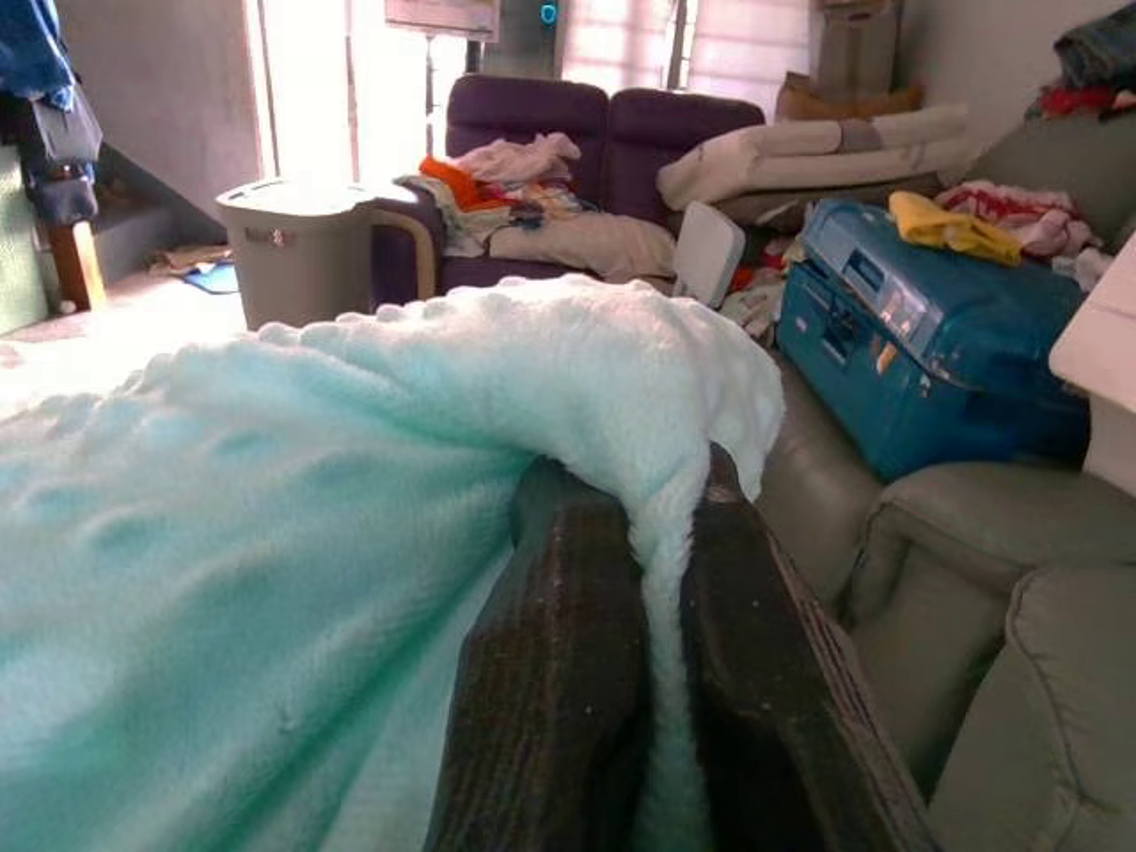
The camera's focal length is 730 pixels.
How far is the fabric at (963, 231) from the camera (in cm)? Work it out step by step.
Real size ≈ 19.7 cm
Endpoints: (892, 213), (1019, 245)
Size in pixels = √((1019 - 892)² + (245 - 213)²) = 131 px
Depth = focal length · real size / size in pixels = 730 · 19.7 / 131 = 109.8 cm
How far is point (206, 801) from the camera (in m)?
0.07
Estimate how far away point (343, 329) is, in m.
0.13
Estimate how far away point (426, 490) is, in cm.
9.9
